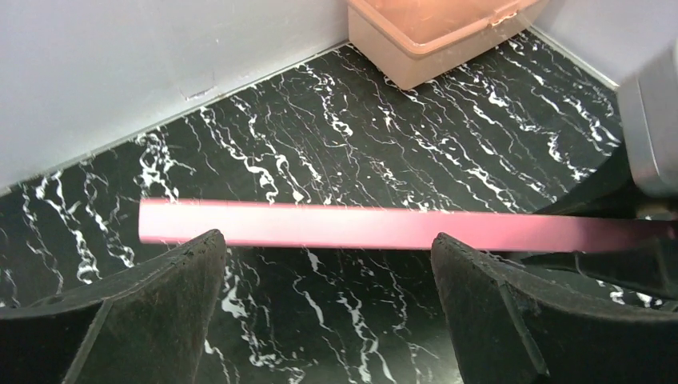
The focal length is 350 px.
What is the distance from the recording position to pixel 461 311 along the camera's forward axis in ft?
0.38

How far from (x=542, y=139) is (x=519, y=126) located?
0.154 feet

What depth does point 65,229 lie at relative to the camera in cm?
50.5

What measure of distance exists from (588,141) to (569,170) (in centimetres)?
9.1

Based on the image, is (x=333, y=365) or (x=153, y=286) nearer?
(x=153, y=286)

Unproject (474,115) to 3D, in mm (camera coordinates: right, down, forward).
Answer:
(270, -152, 657)

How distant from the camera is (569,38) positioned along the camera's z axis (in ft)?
2.61

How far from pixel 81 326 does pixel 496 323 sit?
96 mm

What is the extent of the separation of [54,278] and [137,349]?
20.33 inches

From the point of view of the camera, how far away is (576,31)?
0.78m

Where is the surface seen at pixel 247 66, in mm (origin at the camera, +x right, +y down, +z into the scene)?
(-163, -247, 659)

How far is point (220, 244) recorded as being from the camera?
0.14m

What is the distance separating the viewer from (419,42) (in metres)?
0.57

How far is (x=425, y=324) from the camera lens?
467 millimetres

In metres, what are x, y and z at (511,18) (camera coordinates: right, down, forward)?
(0.341, -0.337, 0.652)

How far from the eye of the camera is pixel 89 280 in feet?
1.55

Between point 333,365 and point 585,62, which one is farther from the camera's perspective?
point 585,62

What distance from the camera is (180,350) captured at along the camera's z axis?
0.11 m

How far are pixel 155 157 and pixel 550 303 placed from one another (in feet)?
2.01

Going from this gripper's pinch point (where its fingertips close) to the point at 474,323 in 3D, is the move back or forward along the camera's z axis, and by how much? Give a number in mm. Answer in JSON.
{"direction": "back", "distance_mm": 44}

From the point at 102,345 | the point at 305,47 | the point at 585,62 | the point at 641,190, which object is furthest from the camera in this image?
the point at 585,62

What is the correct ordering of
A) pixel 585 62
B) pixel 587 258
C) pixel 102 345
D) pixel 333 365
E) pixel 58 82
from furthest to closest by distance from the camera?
pixel 585 62
pixel 58 82
pixel 333 365
pixel 587 258
pixel 102 345

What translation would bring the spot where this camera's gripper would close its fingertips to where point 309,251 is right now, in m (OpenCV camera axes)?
(-0.033, 0.065, 0.360)

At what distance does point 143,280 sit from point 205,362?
40.4 cm

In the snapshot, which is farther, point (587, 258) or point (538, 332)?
point (587, 258)

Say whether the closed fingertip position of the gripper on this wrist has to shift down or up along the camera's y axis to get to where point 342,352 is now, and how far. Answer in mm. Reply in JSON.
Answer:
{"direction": "down", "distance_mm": 185}

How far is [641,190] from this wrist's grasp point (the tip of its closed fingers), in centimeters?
14.0
